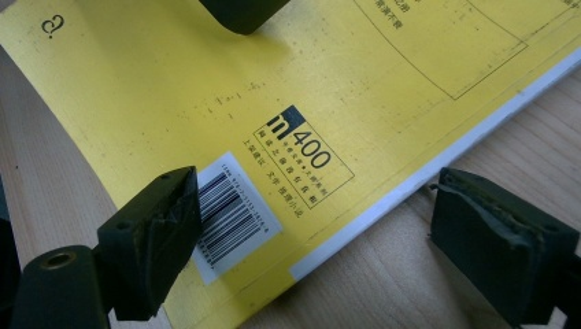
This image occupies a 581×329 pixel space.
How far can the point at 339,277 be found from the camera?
3.97 inches

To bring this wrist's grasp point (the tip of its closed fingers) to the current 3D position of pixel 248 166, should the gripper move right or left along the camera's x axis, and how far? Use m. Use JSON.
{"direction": "left", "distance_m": 0.023}

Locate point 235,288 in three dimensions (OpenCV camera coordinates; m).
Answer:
(-0.015, 0.034, 0.081)

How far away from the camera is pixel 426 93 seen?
10.5 centimetres

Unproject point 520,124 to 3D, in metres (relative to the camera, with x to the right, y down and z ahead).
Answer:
(0.085, -0.015, 0.109)

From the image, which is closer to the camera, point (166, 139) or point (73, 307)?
point (73, 307)

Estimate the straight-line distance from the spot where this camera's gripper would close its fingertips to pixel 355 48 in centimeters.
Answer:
5.4

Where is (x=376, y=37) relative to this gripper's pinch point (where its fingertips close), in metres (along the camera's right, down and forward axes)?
(0.025, -0.056, 0.003)

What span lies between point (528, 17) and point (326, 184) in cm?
9.6

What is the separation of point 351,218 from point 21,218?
0.151m

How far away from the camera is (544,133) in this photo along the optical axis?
10.6 centimetres

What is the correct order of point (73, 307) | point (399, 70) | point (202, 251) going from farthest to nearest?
point (399, 70), point (202, 251), point (73, 307)

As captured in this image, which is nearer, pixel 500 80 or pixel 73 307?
pixel 73 307

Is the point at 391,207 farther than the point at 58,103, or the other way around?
the point at 58,103

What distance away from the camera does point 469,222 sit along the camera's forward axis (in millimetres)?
70

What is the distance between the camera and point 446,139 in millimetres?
98

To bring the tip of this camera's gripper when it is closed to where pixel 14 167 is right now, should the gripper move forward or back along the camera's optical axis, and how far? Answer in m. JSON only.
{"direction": "forward", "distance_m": 0.039}

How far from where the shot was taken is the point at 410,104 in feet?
0.343

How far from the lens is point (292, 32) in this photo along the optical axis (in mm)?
121

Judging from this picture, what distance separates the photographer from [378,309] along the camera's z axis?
95 mm

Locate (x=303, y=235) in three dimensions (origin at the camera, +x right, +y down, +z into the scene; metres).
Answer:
(0.004, 0.022, 0.093)

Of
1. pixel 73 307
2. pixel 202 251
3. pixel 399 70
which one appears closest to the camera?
pixel 73 307

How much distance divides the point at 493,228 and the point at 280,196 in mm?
59

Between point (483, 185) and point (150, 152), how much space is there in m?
0.100

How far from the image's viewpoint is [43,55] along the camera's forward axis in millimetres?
127

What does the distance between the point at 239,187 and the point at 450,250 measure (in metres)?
0.062

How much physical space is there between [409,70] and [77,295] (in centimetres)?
11.5
